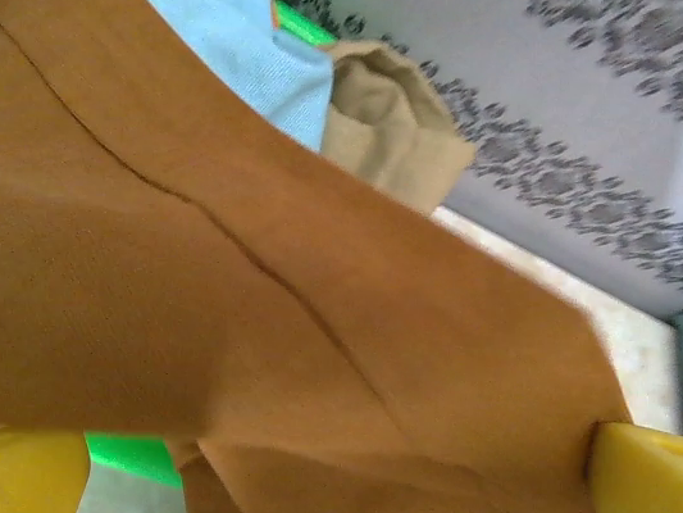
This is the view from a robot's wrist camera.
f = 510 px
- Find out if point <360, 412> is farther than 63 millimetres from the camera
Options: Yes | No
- Yes
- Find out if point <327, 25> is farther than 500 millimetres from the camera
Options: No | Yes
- No
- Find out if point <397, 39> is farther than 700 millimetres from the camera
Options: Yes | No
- No
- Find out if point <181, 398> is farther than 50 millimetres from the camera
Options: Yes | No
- Yes
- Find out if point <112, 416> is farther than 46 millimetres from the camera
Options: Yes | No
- Yes
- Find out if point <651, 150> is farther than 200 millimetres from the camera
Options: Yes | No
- Yes
